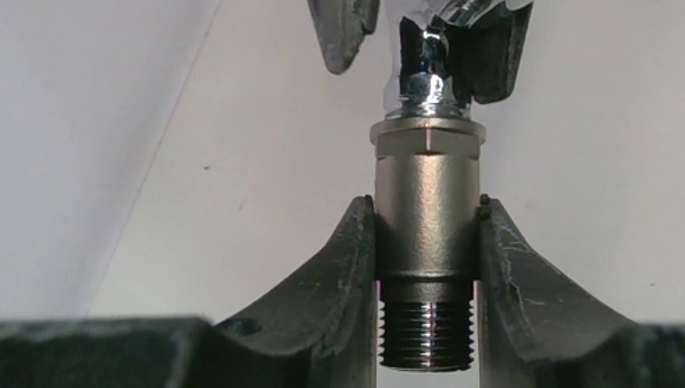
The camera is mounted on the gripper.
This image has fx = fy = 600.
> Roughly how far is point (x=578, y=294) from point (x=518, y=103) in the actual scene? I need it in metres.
Approx. 0.30 m
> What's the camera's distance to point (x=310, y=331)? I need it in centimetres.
Approx. 8 cm
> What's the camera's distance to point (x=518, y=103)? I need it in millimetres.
Approx. 367 mm
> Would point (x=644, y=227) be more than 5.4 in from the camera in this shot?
Yes
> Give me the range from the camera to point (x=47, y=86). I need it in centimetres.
Approx. 62 cm
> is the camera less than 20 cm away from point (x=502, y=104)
No
